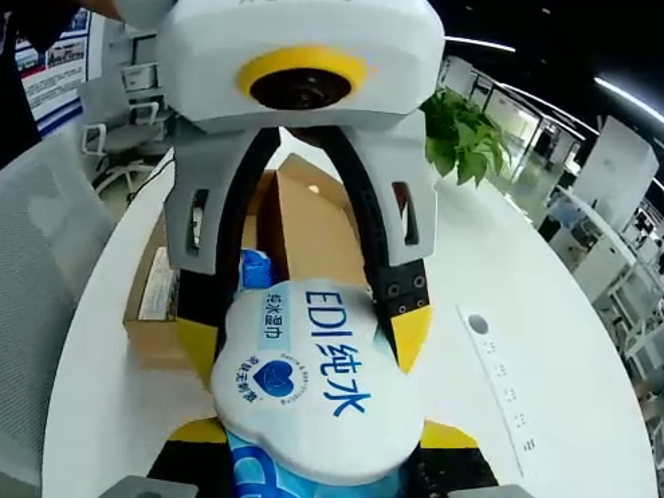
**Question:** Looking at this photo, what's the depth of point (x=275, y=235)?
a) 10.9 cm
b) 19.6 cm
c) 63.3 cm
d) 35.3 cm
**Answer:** d

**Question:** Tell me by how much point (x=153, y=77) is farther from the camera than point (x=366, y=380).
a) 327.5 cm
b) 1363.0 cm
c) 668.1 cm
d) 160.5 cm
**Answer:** d

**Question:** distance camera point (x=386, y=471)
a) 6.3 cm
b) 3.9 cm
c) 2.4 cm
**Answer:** a

